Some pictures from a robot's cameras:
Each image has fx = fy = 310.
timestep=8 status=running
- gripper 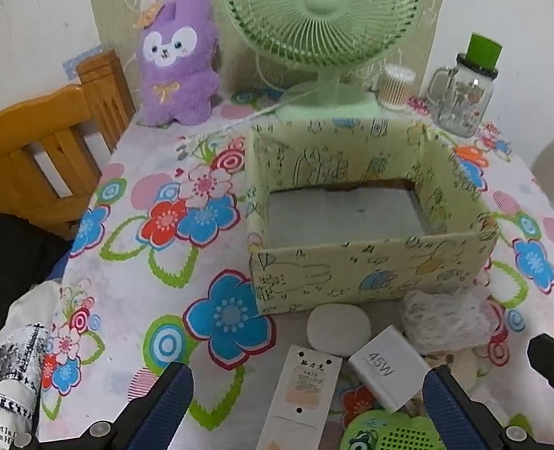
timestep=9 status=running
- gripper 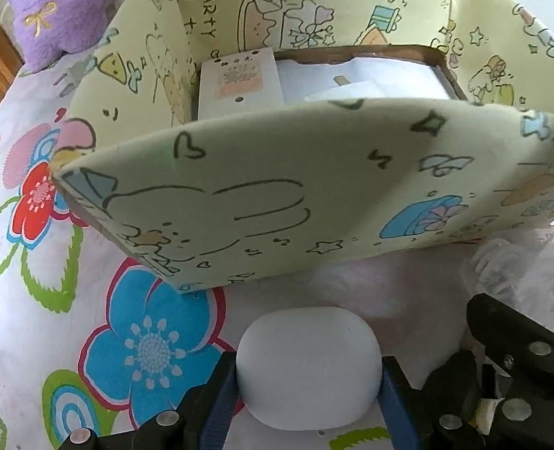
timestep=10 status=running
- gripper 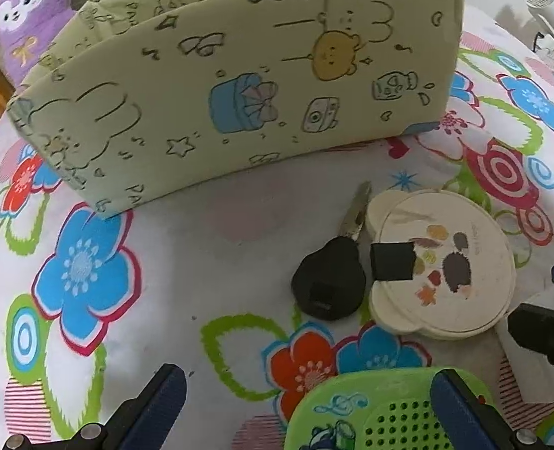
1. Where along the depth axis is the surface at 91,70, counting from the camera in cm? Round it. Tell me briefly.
It's 9 cm away.
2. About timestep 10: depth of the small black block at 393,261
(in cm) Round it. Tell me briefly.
I'd estimate 12 cm.
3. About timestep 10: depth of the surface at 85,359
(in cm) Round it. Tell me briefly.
Looks like 13 cm.
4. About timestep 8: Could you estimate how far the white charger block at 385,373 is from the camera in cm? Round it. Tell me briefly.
Its depth is about 20 cm.
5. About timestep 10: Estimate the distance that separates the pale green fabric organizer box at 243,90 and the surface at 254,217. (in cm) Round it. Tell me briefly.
Roughly 6 cm in a straight line.
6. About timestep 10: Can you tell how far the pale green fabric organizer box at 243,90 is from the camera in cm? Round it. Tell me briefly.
Close to 12 cm.
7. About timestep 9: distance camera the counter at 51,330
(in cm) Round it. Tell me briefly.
13 cm, roughly.
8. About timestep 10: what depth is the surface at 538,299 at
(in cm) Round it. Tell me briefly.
Approximately 9 cm.
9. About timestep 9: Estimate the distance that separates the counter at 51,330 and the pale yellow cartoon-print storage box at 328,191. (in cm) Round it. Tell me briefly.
Close to 16 cm.
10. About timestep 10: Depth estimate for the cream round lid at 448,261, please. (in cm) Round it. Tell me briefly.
Maybe 12 cm.
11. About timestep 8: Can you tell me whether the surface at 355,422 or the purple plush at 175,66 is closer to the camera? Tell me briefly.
The surface at 355,422 is nearer.
